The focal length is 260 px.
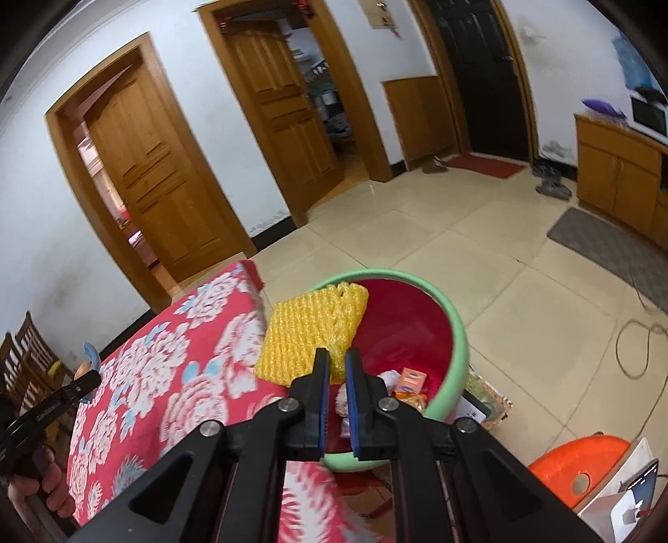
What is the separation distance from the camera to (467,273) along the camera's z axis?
98.2 centimetres

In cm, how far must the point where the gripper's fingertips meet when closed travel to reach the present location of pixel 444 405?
11.0

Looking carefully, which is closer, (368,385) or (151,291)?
(368,385)

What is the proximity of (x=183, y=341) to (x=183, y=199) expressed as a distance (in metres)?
1.800

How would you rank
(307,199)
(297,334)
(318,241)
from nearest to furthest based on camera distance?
(297,334), (318,241), (307,199)

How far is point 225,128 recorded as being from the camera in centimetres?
134.7

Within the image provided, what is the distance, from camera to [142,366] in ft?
1.106

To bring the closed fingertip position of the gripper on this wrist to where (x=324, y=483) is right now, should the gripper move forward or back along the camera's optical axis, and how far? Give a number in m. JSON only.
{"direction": "forward", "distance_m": 0.020}

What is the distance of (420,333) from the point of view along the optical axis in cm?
35.2

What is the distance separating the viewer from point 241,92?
4.146 ft

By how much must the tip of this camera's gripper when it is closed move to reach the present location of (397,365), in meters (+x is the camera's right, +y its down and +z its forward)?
(0.113, 0.101, 0.320)

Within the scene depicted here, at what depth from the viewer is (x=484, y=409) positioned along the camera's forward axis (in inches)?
13.82

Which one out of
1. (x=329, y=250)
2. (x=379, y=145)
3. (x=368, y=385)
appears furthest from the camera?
(x=379, y=145)

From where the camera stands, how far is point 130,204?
1558 mm

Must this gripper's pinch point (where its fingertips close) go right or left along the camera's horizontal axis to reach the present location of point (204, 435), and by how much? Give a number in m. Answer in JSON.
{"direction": "left", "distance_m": 0.039}

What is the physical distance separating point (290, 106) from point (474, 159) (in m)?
1.768

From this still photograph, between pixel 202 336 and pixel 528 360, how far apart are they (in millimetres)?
854

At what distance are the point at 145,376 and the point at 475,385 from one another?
570 millimetres

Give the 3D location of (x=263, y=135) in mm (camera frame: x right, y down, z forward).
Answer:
(-496, -1073, 1489)

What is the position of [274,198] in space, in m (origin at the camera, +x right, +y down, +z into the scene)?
(-0.445, -0.673, 1.752)

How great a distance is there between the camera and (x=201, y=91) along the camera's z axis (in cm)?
113.1

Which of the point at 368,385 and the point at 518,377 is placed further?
the point at 518,377

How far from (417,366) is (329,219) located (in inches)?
63.37

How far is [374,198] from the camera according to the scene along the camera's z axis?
1904 mm

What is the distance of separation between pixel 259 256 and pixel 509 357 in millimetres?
1674

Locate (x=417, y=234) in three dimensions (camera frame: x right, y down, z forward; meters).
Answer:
(0.446, -0.305, 1.326)

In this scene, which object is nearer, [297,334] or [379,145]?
[297,334]
